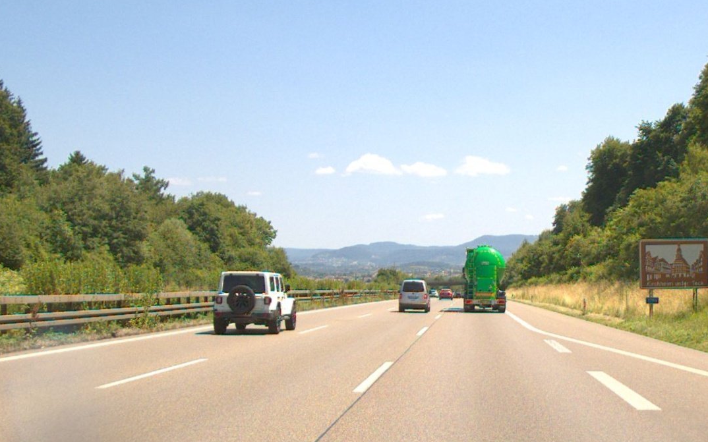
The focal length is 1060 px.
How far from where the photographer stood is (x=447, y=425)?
38.2 ft

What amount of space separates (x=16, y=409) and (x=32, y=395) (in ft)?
5.07

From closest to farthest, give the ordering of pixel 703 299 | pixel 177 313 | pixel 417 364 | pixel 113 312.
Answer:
pixel 417 364 → pixel 113 312 → pixel 177 313 → pixel 703 299

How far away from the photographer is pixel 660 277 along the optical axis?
145 ft

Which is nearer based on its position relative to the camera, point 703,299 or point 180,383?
point 180,383

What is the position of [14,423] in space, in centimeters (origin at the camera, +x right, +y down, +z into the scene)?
(-370, 212, 1201)

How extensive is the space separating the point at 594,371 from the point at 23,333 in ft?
49.4

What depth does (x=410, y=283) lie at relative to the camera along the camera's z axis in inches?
2385

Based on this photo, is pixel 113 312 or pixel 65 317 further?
pixel 113 312

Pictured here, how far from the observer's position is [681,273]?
145 ft

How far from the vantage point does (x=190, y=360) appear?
859 inches

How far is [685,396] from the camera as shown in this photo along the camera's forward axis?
14.6 metres

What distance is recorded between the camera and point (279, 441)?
10.5 metres

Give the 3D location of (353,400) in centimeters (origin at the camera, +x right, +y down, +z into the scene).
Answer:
(-1, 229, 1422)

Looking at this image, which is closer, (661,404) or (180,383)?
(661,404)

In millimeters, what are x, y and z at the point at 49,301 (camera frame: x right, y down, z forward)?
(-7529, 1926, 27283)

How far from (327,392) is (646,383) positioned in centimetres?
521

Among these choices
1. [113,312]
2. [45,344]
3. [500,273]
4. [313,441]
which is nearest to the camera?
[313,441]

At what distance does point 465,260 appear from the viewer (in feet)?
208

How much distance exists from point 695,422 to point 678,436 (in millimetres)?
1244

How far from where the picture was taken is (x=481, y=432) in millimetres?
11019

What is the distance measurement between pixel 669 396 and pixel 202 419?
21.6ft

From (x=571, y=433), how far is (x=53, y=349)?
17.1 m
